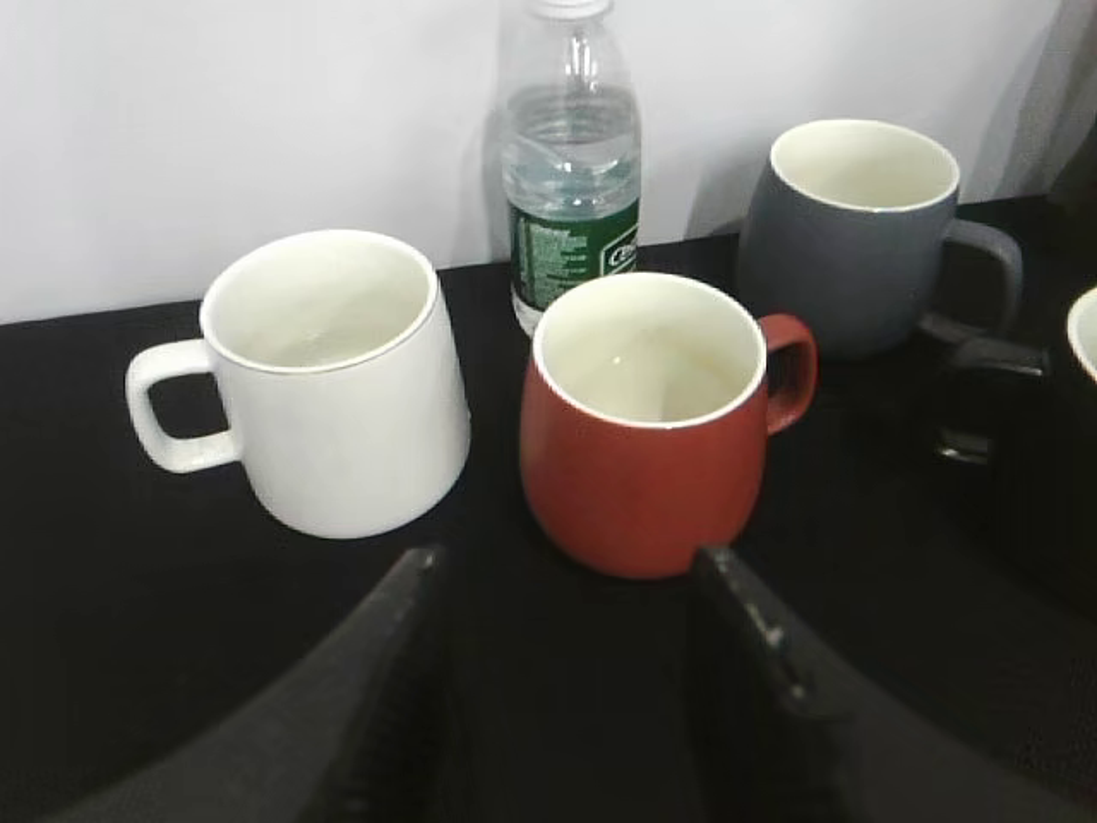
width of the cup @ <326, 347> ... 11.4 centimeters.
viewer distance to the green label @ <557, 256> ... 34.4 centimeters.
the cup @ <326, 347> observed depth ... 32.4 centimeters.
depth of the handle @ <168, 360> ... 28.6 centimeters.
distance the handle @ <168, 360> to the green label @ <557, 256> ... 15.1 centimeters.
